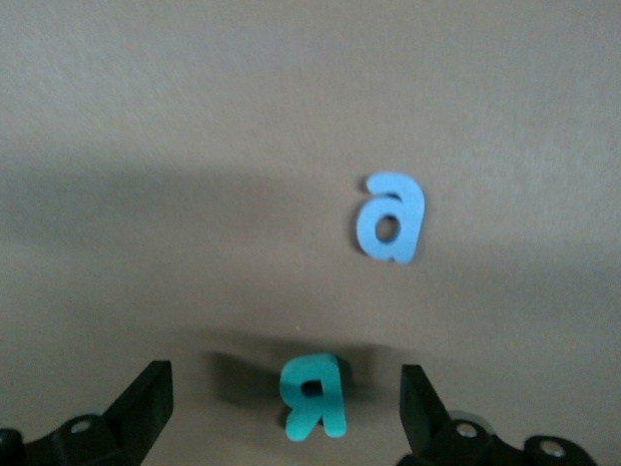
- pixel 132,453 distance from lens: 11.8 cm
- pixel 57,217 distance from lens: 15.8 cm
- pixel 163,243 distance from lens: 15.8 cm
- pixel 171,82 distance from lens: 14.9 cm
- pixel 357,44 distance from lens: 14.4 cm
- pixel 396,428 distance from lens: 16.7 cm
